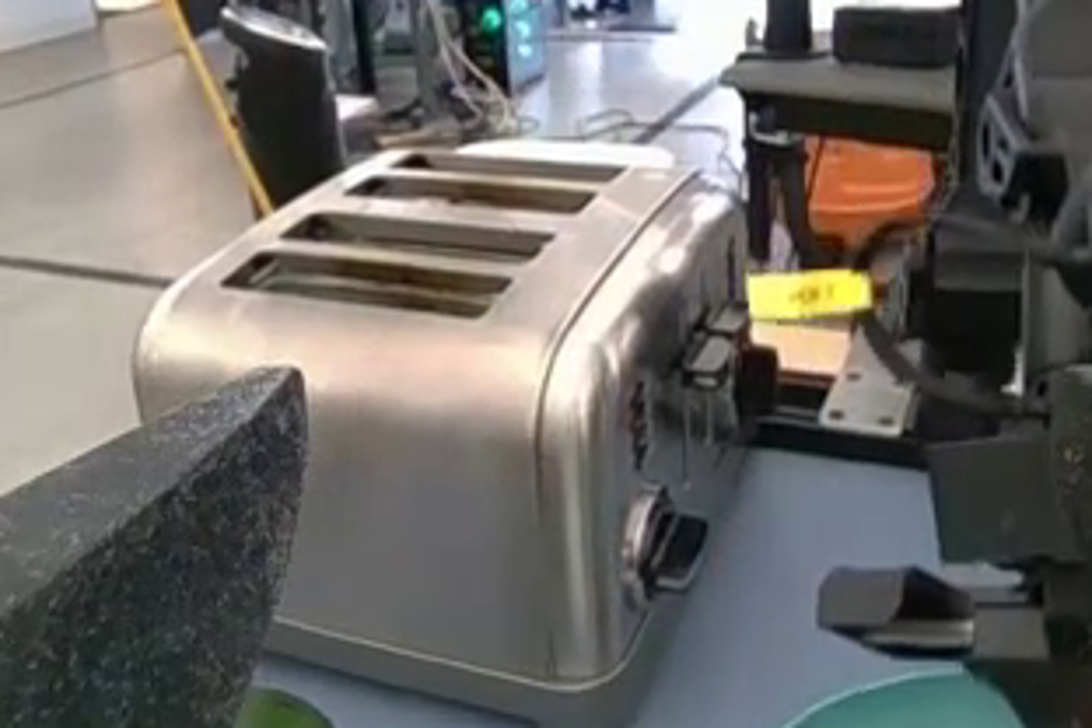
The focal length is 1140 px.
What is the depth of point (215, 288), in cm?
52.7
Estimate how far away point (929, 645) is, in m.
0.352
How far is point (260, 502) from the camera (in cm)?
9.3
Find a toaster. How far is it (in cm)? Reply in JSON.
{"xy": [491, 295], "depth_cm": 50.4}
